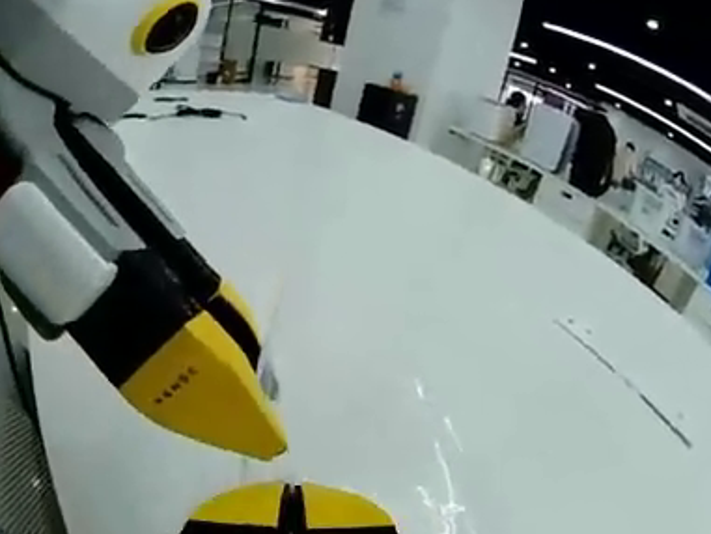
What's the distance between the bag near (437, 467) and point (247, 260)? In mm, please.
About 289 mm, straight-line.
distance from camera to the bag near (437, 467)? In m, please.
Depth: 0.256 m.
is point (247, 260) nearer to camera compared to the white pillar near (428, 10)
Yes.
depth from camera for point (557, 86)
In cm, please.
Maybe 503.8 cm.
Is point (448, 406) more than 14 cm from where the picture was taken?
Yes.
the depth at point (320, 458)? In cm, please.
Looks like 23.8 cm.
